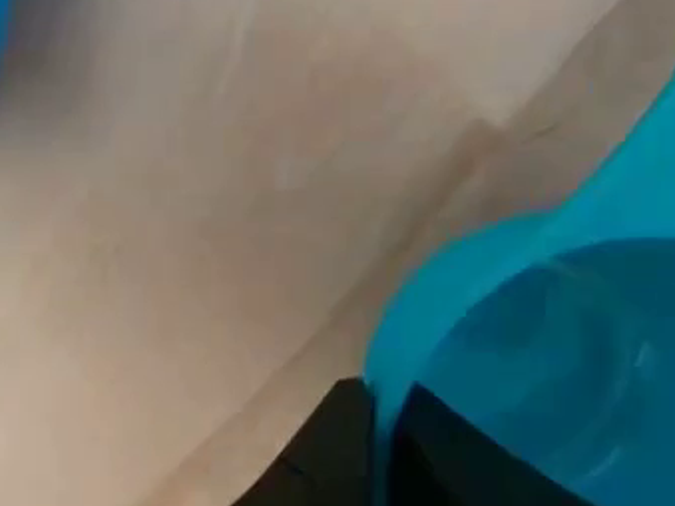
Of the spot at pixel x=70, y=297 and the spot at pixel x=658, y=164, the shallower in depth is the spot at pixel x=658, y=164.
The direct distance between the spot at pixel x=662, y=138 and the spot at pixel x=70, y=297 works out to 9.7 cm.
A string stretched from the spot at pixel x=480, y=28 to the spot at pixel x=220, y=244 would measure 5.8 cm.
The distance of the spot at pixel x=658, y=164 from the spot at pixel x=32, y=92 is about 9.6 cm.
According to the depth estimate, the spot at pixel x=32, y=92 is 10.7 cm from the camera.
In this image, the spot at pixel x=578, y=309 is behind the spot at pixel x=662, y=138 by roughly 3.2 cm.
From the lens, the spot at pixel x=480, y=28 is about 11.3 cm away.
